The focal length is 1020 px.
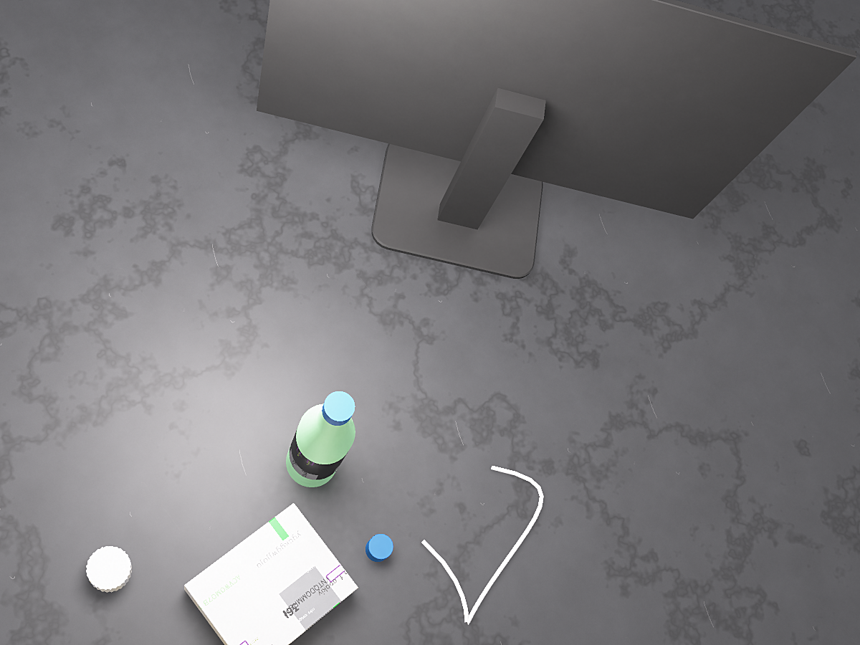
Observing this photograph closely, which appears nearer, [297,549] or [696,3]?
[297,549]

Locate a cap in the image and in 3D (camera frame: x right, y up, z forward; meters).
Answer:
(109,569), at (-0.339, -0.261, 1.077)

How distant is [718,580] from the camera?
1252 millimetres

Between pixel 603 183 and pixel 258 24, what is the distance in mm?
527

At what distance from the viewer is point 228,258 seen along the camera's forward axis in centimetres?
126.1

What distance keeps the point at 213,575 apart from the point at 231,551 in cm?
3.0

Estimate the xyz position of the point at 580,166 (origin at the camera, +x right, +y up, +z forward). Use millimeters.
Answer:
(180, 187, 1220)

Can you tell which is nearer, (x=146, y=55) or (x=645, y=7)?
(x=645, y=7)

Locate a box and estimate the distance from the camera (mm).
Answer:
(271,584), 1097 mm

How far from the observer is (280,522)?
112.2cm

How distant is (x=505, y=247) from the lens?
1343mm

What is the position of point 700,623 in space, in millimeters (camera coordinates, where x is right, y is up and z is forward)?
(326, -362, 1227)

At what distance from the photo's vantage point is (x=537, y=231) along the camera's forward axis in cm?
136.5

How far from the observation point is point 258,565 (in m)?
1.101

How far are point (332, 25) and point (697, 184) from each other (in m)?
0.476

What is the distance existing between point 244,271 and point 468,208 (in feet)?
0.962

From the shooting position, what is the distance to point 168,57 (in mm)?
1344

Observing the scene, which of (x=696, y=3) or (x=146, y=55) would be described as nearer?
(x=146, y=55)

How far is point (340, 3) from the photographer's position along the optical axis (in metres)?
1.013
